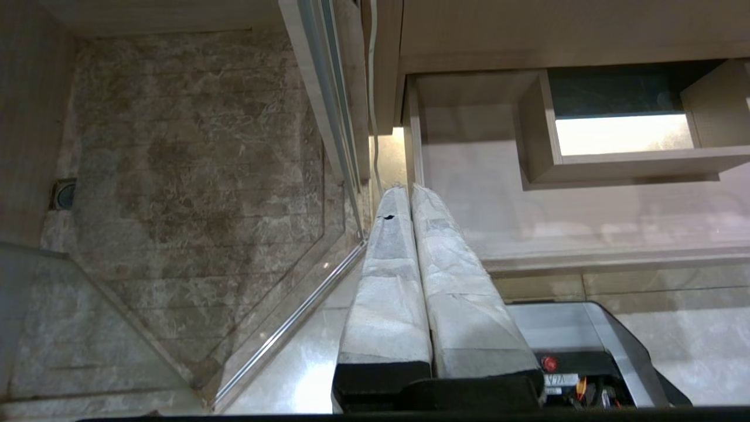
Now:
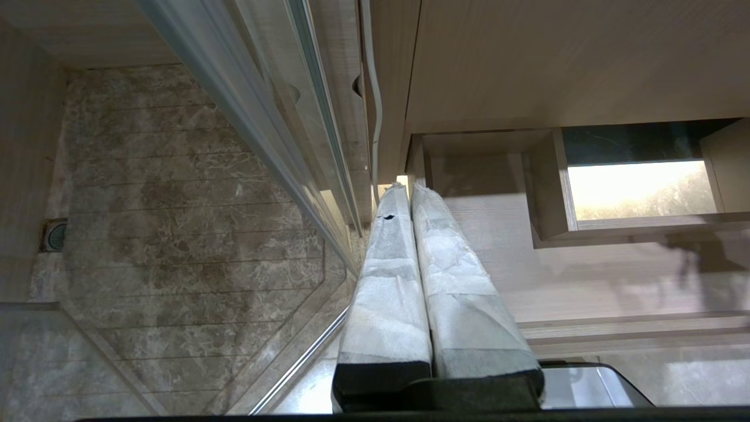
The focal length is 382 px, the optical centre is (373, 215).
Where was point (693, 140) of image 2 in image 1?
[674, 94]
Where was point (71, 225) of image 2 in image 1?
[80, 184]
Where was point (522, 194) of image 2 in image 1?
[512, 141]
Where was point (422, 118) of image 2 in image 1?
[415, 50]
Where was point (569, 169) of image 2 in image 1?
[556, 116]
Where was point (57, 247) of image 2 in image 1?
[65, 205]
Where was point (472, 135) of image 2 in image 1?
[463, 78]
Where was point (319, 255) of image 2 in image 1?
[318, 211]
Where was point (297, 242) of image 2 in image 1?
[297, 199]
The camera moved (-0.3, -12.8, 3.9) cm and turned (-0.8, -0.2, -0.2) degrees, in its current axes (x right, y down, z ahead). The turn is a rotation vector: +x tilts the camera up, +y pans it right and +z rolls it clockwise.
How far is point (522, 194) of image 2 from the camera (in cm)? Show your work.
Same point in image 1: (512, 141)
Lens distortion: small
With the camera's turn undone = (512, 141) rotated by (0.8, 0.2, 0.2) degrees = (514, 136)
Shift in y = 136 − 194 = -58 px
Pixels from centre = 136 − 215 = -79 px
Depth = (focal length × move down − pixels from centre × move ahead) / shift = (382 × (-12.8) − (-79) × 3.9) / (-58) = (-4889.6 − (-308.1)) / (-58) = -4581.5 / (-58) = 79.0 cm
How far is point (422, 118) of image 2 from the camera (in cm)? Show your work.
Same point in image 1: (415, 50)
Lens distortion: small
With the camera's turn undone = (415, 50) rotated by (0.8, 0.2, 0.2) degrees = (417, 44)
Shift in y = 44 − 118 = -74 px
Pixels from centre = 44 − 215 = -171 px
Depth = (focal length × move down − pixels from centre × move ahead) / shift = (382 × (-12.8) − (-171) × 3.9) / (-74) = (-4889.6 − (-666.9)) / (-74) = -4222.7 / (-74) = 57.1 cm
